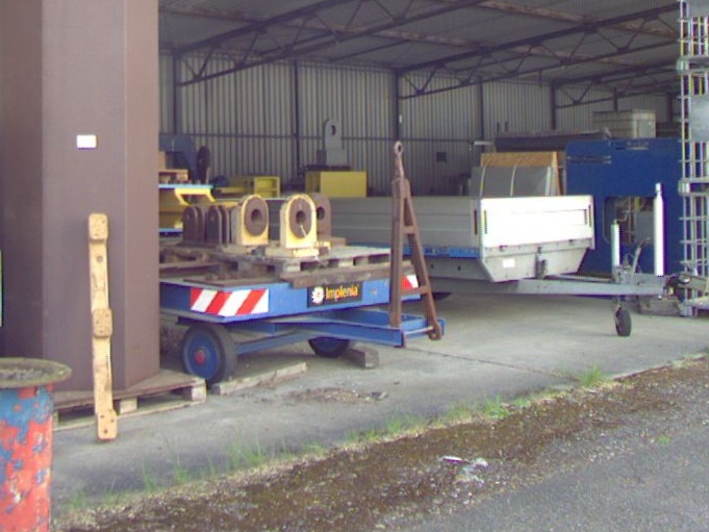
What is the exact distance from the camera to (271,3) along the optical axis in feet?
64.7

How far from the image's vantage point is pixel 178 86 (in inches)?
880

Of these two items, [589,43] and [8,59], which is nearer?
[8,59]

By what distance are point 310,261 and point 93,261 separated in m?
2.14

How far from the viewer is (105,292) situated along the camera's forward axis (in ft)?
18.6

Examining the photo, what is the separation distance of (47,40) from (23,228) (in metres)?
1.08

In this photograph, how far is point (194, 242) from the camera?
786 centimetres

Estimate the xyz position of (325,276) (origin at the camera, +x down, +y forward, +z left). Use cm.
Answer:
(6, 689, 20)

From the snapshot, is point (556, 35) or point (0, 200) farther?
point (556, 35)

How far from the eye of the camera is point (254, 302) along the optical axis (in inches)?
256

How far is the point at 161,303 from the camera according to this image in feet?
22.4

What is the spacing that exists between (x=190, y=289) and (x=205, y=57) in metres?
15.7

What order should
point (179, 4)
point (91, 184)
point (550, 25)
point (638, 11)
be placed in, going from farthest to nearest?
1. point (550, 25)
2. point (638, 11)
3. point (179, 4)
4. point (91, 184)

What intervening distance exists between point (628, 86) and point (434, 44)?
42.0 ft

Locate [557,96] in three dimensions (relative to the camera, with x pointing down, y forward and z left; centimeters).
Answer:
(-515, 3343, -621)

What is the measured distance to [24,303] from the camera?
19.3ft

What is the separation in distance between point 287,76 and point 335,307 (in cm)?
1831

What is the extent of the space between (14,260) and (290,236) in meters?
1.95

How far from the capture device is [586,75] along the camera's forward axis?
32717 mm

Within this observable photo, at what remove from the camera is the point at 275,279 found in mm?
6669

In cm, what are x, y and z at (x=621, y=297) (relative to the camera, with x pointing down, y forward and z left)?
(24, 955, -225)

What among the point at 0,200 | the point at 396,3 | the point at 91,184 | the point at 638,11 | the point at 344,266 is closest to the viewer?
the point at 91,184

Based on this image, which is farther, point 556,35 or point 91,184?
point 556,35
